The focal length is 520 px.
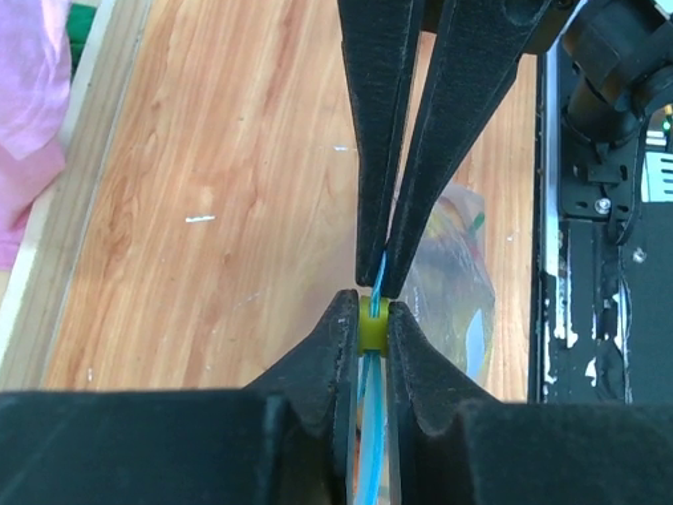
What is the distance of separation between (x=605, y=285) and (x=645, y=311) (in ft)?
0.119

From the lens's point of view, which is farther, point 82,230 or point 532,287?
point 82,230

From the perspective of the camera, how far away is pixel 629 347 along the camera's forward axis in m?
0.393

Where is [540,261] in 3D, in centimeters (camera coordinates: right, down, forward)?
(17.4, 0.7, 42.9)

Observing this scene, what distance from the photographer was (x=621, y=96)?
1.149 feet

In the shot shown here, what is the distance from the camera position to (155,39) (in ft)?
1.805

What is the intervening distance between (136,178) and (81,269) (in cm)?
9.4

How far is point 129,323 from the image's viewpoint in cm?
44.9

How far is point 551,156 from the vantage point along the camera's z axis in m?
0.454

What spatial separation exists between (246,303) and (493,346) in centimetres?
20.6

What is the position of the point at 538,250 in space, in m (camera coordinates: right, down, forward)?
(0.174, -0.002, 0.435)

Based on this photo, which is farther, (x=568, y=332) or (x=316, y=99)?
(x=316, y=99)

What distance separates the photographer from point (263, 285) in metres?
0.448

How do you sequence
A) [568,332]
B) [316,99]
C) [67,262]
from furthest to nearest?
[316,99]
[67,262]
[568,332]

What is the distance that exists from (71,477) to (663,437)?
0.120 ft

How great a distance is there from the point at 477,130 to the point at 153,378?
38.9 cm

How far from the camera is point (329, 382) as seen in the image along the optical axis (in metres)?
0.084

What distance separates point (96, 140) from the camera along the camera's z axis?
49.0 cm

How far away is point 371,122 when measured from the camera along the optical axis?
4.32 inches

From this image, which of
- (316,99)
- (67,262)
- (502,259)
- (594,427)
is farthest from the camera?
(316,99)

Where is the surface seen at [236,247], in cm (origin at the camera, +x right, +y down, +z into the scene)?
(-8.6, -0.4, 46.2)

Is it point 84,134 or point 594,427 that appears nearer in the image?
point 594,427

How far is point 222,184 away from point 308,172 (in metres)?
0.080
